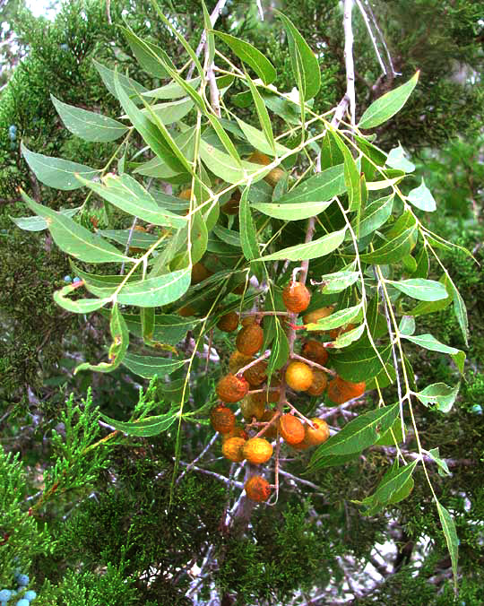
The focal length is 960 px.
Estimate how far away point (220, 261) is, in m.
0.521
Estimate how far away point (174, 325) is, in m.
0.500
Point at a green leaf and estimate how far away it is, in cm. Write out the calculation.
Position in the image: (76, 237)
Edge pixels: (21, 193), (132, 262)
Apparent size = sqrt((132 - 21)**2 + (262 - 193)**2) = 131 px
True size ~ 5.6 cm
Distance from the camera = focal length * true size / apparent size = 960 * 5.6 / 131 = 41.0 cm
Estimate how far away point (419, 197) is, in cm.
56.3
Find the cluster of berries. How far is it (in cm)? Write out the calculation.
Position in the image: (270, 392)
Edge pixels: (248, 497), (304, 286)
Apparent size = sqrt((304 - 248)**2 + (497 - 286)**2) = 218 px
True size ~ 11.7 cm
Distance from the camera = focal length * true size / apparent size = 960 * 11.7 / 218 = 51.5 cm
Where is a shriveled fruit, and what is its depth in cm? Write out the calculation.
Position in the image: (344, 390)
Edge pixels: (328, 391), (365, 388)
Apparent size = sqrt((365 - 328)**2 + (391 - 388)**2) = 37 px
True size ~ 2.0 cm
Distance from the camera = focal length * true size / apparent size = 960 * 2.0 / 37 = 51.9 cm
